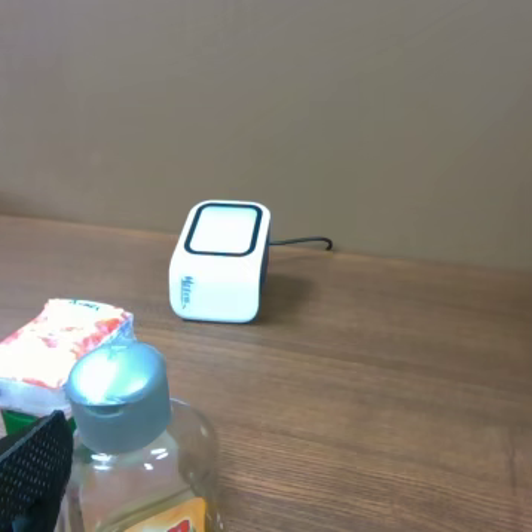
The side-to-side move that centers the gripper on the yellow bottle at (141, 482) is 0.055 m to the left.
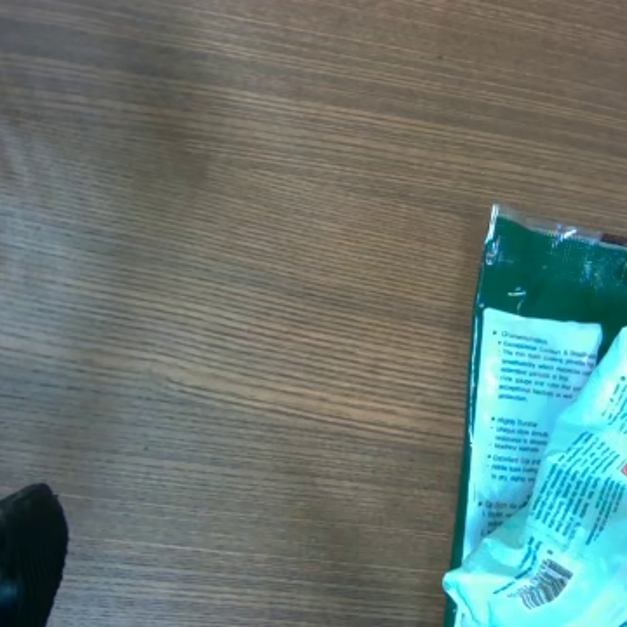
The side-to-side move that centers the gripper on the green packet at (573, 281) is 0.094 m to the right.
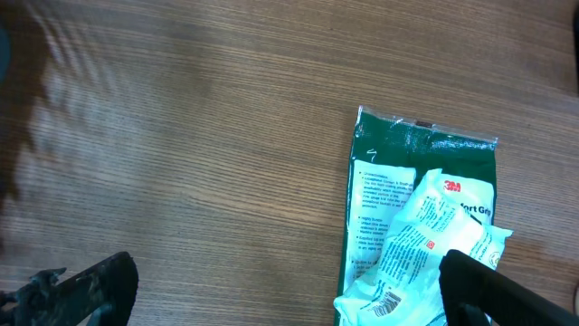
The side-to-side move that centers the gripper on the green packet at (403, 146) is 0.096 m to the right.
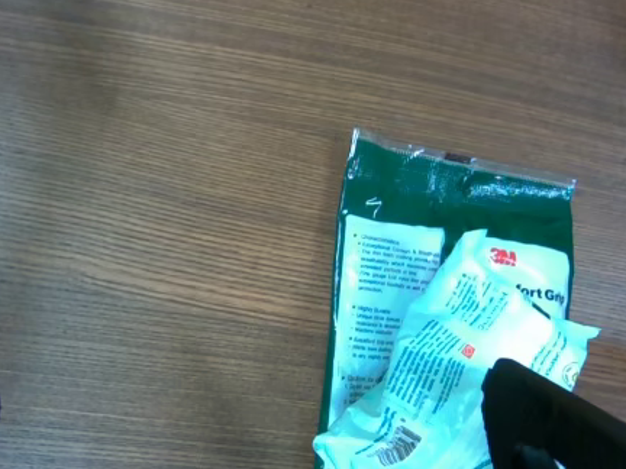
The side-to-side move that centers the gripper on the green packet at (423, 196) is 0.096 m to the right.
